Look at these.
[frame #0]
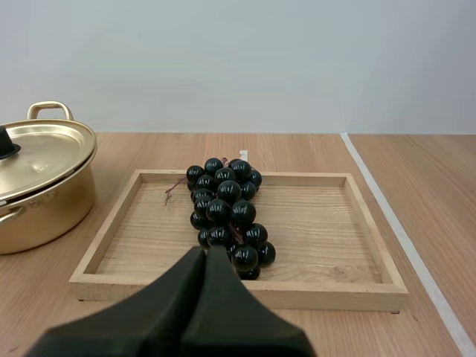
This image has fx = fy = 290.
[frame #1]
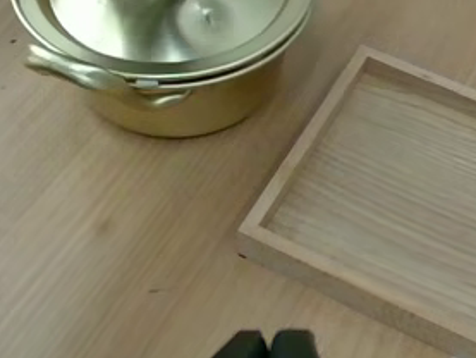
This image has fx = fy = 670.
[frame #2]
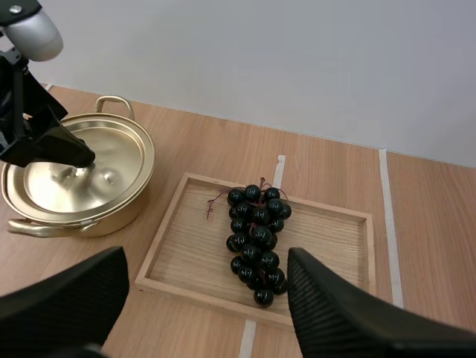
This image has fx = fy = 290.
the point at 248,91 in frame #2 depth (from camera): 45cm
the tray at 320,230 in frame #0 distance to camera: 29cm
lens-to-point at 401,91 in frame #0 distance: 43cm
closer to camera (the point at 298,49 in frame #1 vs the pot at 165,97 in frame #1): the pot at 165,97 in frame #1
